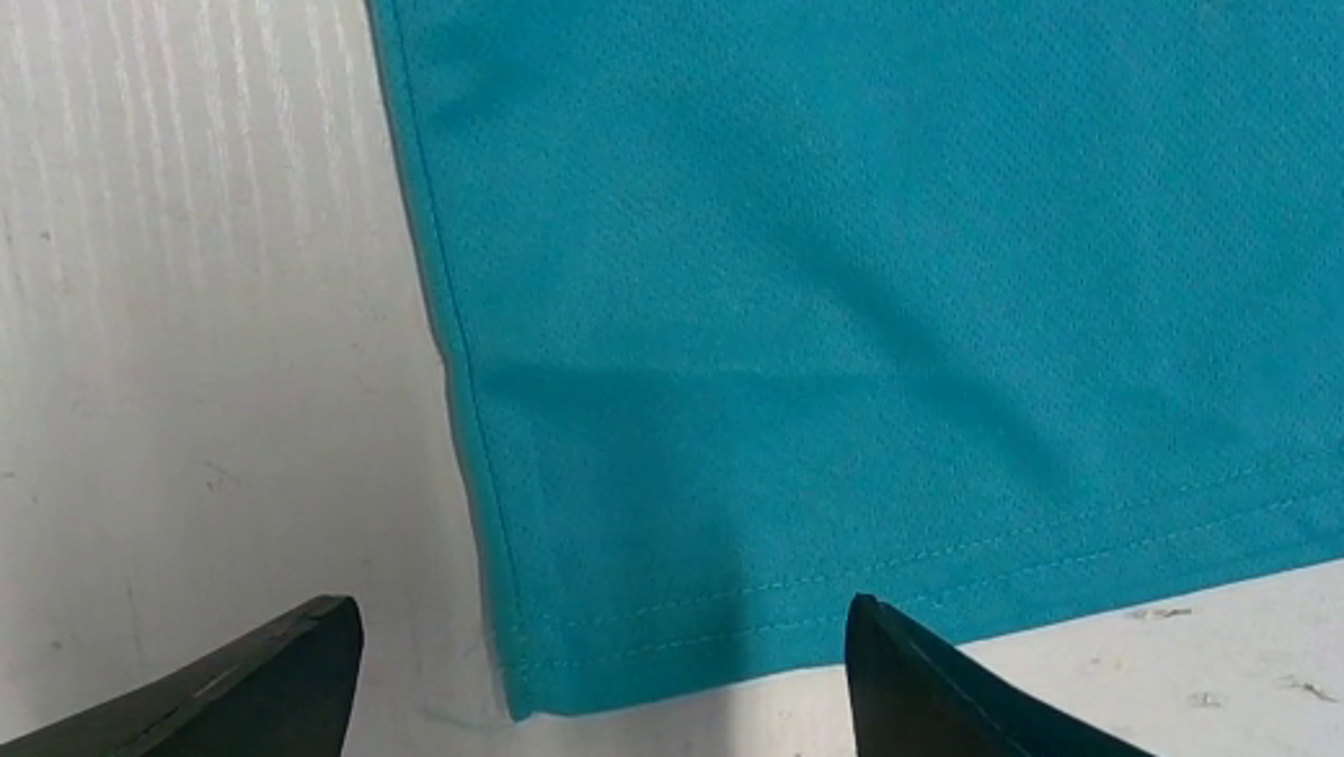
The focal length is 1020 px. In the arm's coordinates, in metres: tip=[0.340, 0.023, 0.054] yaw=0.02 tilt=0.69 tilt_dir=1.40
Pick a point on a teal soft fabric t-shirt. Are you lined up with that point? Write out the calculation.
Teal soft fabric t-shirt: at (970, 251)
Spot straight below the gripper: (573, 552)
Offset right in the picture ≈ 0.074 m
Offset up in the picture ≈ 0.056 m
Picture right, in the arm's axes = (cos(yaw), sin(yaw)) = (cos(0.02), sin(0.02)) = (1.000, 0.020)
Picture up, in the arm's axes = (-sin(yaw), cos(yaw)) = (-0.020, 1.000)
Move = offset right × picture right + offset up × picture up = 0.074 × (1.000, 0.020) + 0.056 × (-0.020, 1.000) = (0.073, 0.057) m
Goal = tip + move = (0.340, 0.023) + (0.073, 0.057) = (0.413, 0.080) m
Distance to move = √(0.073² + 0.057²) = 0.093 m
Lined up (within 0.02 m)? 0.093 ≥ 0.02, so no
